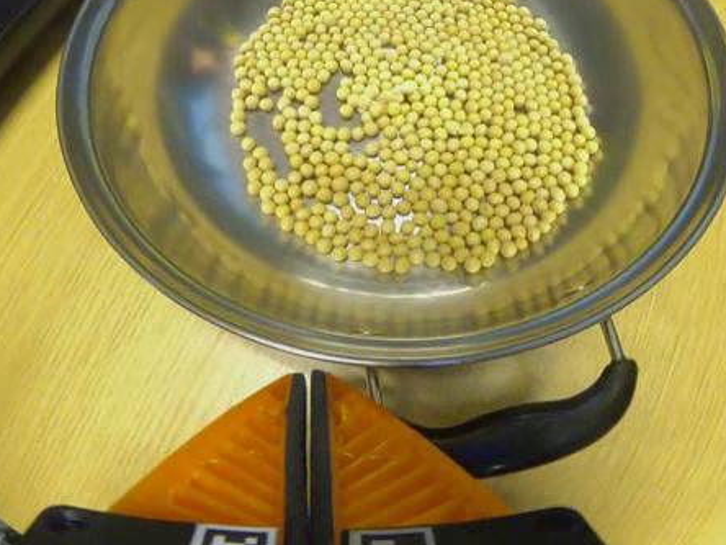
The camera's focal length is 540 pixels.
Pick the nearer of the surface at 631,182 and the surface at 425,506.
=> The surface at 425,506.
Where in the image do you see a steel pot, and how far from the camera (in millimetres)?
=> 179,103, 204 mm
